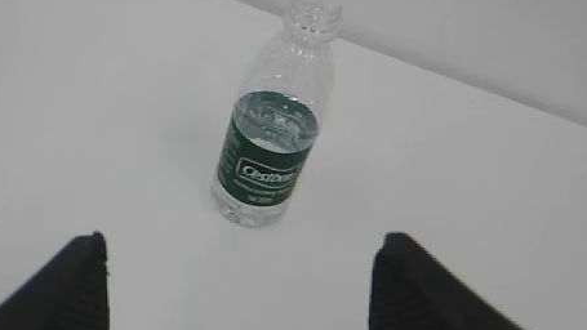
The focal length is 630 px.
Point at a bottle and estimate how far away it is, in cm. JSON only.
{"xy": [275, 121], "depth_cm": 38.7}
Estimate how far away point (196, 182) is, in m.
0.472
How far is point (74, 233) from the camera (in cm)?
41.5
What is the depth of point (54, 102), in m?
0.504
